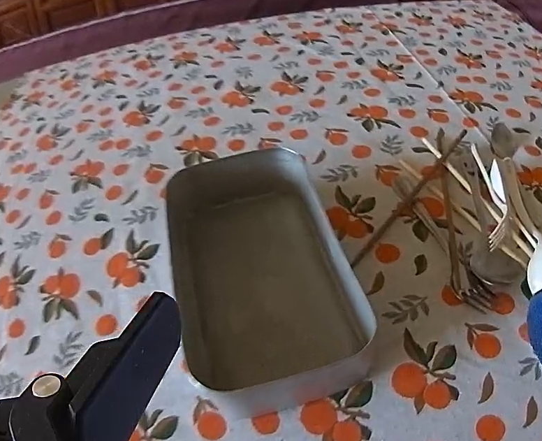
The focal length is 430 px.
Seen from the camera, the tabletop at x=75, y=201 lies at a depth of forty-five centimetres.
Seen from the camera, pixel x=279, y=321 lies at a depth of thirty-three centimetres.
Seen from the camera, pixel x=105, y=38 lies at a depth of one hundred eight centimetres.
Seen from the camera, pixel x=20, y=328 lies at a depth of thirty-four centimetres.
